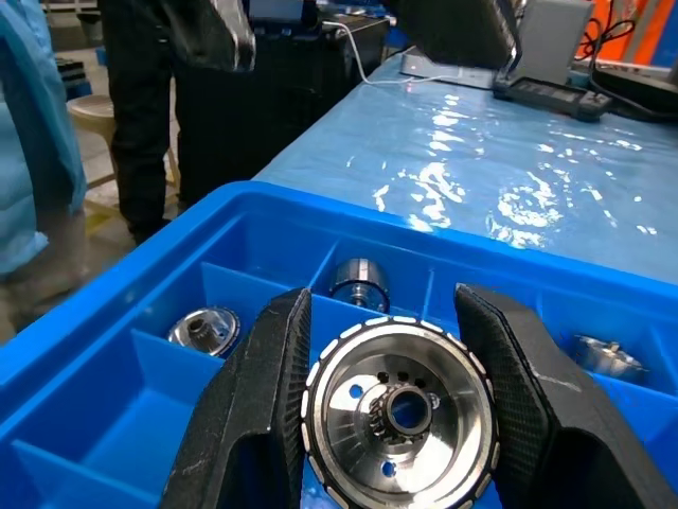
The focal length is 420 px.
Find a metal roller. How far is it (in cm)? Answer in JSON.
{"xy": [361, 283], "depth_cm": 20.7}
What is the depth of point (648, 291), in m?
0.190
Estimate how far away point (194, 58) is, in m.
0.097
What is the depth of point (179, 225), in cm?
20.0
